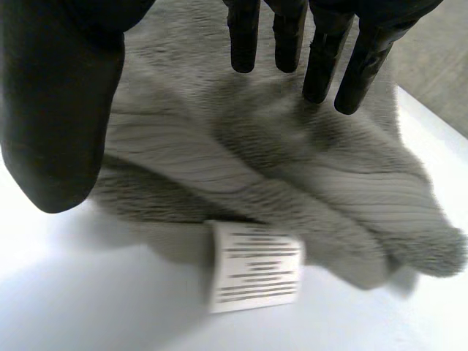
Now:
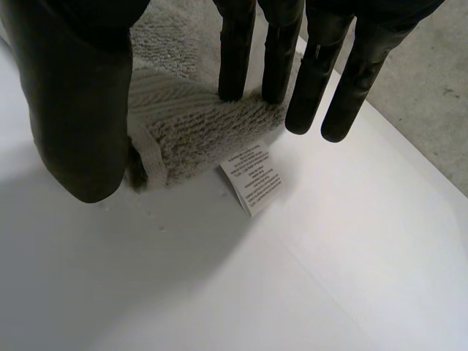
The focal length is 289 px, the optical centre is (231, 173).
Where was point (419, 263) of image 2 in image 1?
out of view
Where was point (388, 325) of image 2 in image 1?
out of view
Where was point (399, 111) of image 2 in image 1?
out of view
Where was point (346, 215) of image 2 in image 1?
out of view
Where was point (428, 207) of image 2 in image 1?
out of view
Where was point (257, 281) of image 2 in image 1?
out of view
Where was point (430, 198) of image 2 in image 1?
out of view
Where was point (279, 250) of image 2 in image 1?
out of view
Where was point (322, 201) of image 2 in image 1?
out of view
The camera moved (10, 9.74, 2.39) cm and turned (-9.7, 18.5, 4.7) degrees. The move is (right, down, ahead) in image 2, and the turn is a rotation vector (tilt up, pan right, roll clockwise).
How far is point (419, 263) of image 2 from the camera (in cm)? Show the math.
In image 1: out of view, so can't triangulate
Depth ≈ 31.9 cm
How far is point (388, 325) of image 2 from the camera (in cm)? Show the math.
In image 1: out of view, so can't triangulate
Depth ≈ 25.3 cm
